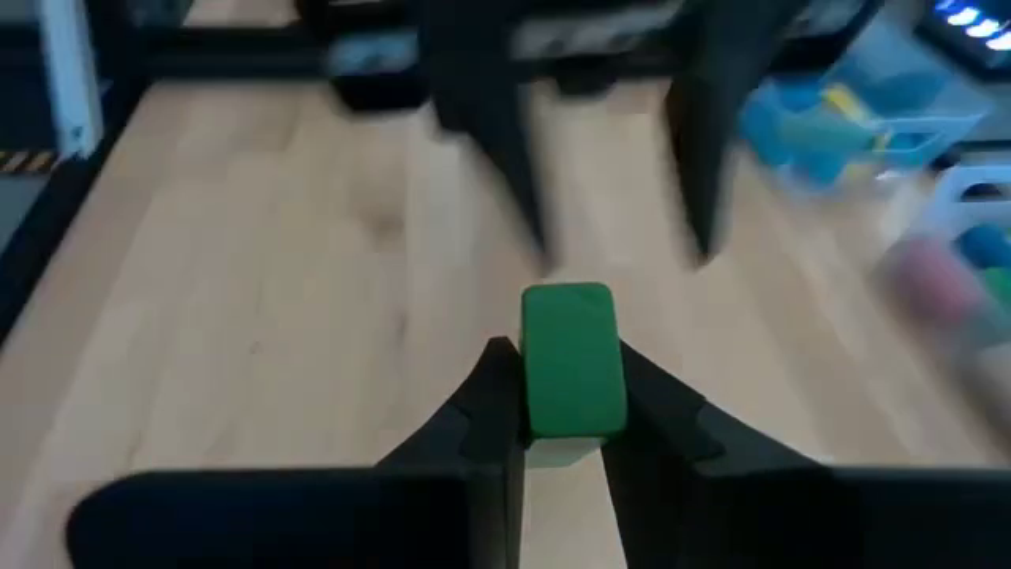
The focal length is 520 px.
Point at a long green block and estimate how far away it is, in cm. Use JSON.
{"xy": [571, 356], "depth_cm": 7.8}
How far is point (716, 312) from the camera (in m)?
0.342
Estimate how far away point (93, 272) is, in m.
0.324
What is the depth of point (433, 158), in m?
0.416
